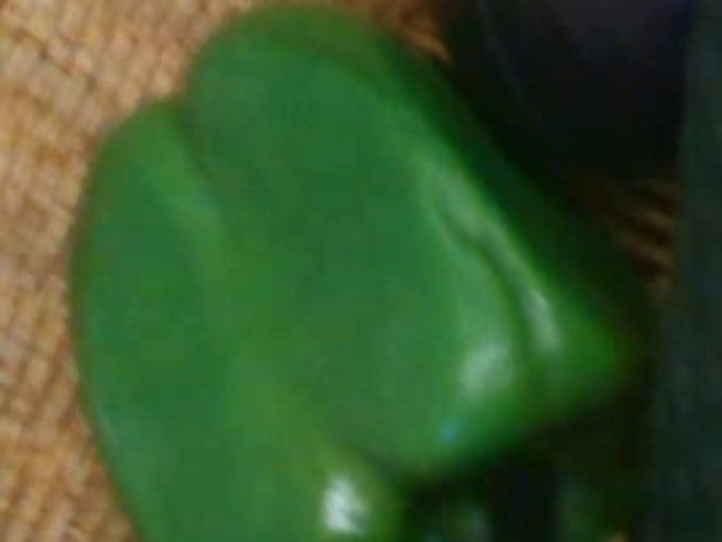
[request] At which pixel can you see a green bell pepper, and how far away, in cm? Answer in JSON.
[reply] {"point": [327, 308], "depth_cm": 19.5}
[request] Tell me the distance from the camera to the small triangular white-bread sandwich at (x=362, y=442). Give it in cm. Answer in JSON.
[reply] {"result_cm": null}
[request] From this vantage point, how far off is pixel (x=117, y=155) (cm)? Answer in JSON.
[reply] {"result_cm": 21.6}
